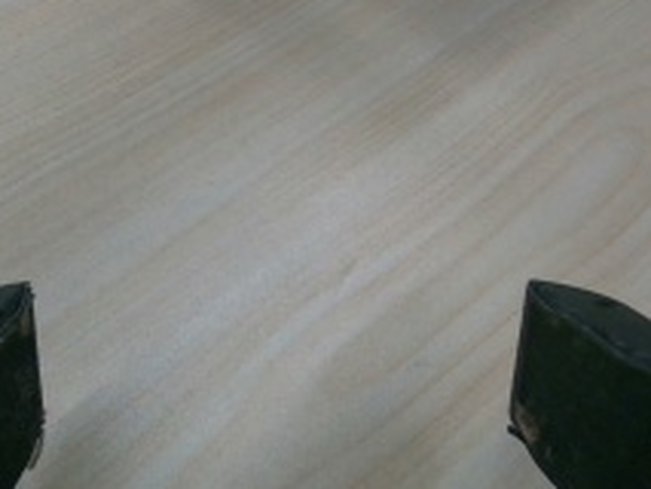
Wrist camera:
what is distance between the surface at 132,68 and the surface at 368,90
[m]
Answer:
Approximately 0.057m.
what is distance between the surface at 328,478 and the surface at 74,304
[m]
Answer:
Approximately 0.057m.
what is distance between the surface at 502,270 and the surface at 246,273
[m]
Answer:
Approximately 0.054m.
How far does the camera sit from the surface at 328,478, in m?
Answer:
Approximately 0.114m.
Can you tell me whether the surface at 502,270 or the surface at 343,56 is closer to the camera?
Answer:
The surface at 502,270.
